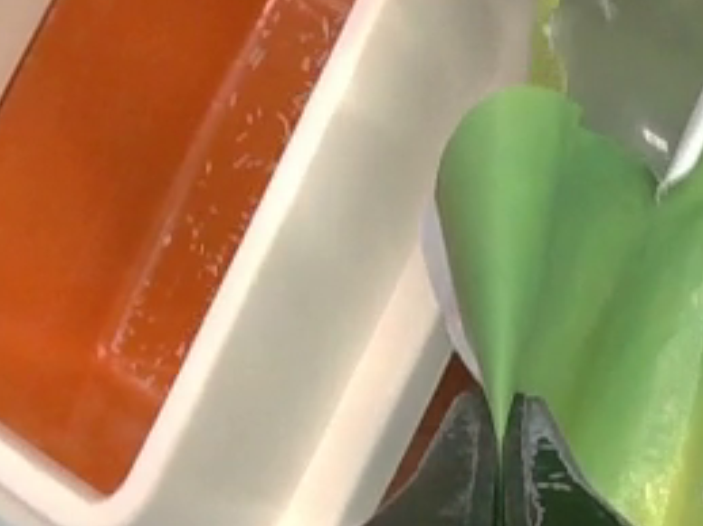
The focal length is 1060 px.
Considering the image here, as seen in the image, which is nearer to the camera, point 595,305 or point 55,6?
point 595,305

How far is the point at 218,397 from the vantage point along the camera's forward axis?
0.333m

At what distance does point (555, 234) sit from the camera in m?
0.156

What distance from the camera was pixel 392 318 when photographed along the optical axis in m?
0.366

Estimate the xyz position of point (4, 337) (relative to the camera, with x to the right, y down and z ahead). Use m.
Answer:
(-0.168, 0.037, 0.551)

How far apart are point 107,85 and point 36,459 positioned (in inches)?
9.40

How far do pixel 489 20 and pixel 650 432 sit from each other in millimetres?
216

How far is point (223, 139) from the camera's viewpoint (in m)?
0.586

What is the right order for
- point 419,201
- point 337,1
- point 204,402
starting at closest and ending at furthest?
1. point 204,402
2. point 419,201
3. point 337,1

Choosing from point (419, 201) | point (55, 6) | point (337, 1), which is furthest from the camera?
point (337, 1)

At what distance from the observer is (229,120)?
1.932 feet

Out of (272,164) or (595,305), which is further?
(272,164)

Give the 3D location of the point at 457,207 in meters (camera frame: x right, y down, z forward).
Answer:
(0.016, -0.008, 0.157)

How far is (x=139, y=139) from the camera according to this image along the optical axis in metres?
0.575

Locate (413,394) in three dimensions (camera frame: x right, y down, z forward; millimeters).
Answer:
(22, 44, 359)

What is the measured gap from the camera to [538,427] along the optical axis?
12.7cm

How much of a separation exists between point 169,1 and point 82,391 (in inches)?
8.04

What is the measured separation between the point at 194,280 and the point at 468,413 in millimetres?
443

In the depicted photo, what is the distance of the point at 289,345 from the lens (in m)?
0.346

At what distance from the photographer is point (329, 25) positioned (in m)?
0.568

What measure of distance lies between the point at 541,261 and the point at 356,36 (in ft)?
0.651

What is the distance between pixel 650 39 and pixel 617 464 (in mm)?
87
